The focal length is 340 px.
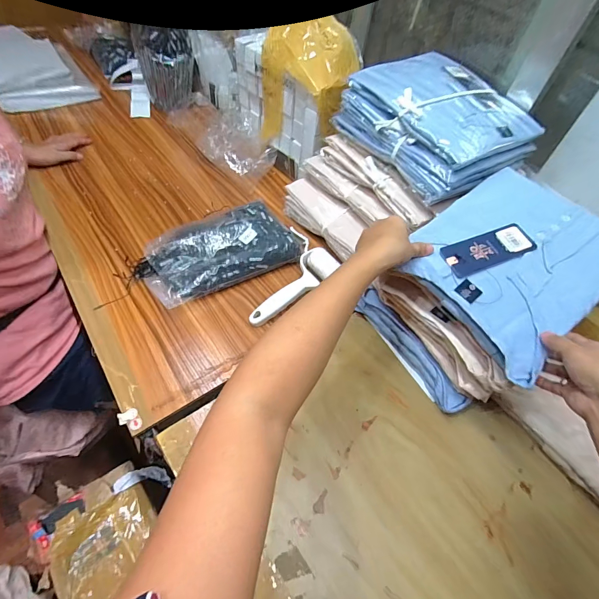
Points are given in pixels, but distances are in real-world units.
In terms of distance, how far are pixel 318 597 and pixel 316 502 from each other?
0.085m

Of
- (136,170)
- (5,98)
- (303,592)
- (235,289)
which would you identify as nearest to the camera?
(303,592)

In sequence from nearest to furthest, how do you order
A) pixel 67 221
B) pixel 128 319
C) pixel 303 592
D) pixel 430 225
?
1. pixel 303 592
2. pixel 430 225
3. pixel 128 319
4. pixel 67 221

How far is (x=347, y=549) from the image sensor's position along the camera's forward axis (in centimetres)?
38.0

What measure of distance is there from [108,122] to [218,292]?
2.108ft

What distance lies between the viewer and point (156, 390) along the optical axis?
474mm

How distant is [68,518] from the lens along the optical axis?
691mm

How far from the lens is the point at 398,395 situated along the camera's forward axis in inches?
19.64

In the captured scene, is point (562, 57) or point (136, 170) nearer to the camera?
point (562, 57)

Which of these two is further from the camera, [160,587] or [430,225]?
[430,225]

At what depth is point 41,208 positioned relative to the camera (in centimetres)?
67.2

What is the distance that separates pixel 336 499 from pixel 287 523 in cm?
6.4

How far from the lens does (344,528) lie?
0.393 metres

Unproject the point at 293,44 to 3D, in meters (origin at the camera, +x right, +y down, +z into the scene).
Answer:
(-0.011, -0.479, 0.638)

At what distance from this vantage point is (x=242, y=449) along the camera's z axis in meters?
0.219

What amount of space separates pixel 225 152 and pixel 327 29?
11.75 inches

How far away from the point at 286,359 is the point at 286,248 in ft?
1.186

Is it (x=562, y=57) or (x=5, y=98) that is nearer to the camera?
(x=562, y=57)

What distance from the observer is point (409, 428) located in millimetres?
472

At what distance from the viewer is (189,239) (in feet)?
1.963

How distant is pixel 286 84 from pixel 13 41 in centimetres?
101.3

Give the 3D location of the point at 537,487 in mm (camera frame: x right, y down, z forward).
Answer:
(310, 245, 442)

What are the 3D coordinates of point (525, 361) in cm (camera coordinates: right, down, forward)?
(25.1, 6.9, 37.6)
